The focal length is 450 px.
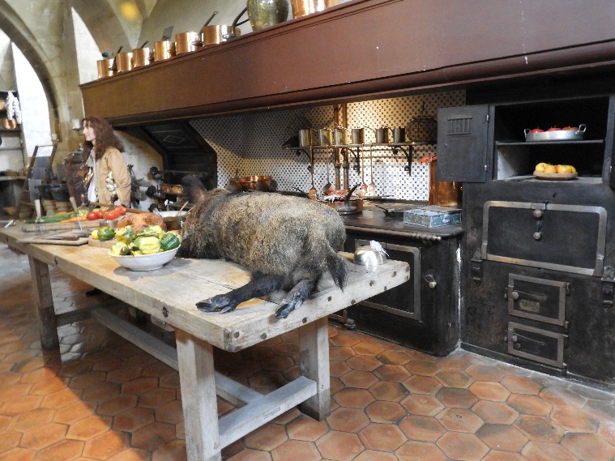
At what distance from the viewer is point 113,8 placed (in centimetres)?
668

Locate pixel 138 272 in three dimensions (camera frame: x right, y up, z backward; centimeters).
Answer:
(-90, -22, -240)

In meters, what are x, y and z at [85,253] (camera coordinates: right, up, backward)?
(-1.42, -0.15, -2.89)

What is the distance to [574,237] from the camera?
2.84 meters

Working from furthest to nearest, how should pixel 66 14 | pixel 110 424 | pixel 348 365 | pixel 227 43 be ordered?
pixel 66 14, pixel 227 43, pixel 348 365, pixel 110 424

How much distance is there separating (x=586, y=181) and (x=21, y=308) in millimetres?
5365

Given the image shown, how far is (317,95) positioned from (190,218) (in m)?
1.57

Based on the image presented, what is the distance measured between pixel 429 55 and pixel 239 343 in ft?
7.28

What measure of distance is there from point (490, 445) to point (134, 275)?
2099mm

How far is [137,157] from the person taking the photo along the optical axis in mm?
6976

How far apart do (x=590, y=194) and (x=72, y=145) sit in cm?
916

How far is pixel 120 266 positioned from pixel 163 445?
3.36 feet

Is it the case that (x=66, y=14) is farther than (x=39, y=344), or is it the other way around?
(x=66, y=14)

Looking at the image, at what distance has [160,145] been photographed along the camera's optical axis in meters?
6.83

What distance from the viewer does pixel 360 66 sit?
3.27 m

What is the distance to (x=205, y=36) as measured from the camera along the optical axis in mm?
4584

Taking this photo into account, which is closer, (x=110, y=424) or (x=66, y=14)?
(x=110, y=424)

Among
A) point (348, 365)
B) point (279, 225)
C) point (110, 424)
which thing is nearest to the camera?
point (279, 225)

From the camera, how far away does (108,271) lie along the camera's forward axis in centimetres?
246

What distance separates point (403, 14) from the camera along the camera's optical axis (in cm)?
295

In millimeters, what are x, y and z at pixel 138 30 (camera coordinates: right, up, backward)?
(-2593, 3079, -6913)

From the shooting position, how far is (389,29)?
3041 mm

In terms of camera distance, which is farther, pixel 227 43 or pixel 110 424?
pixel 227 43
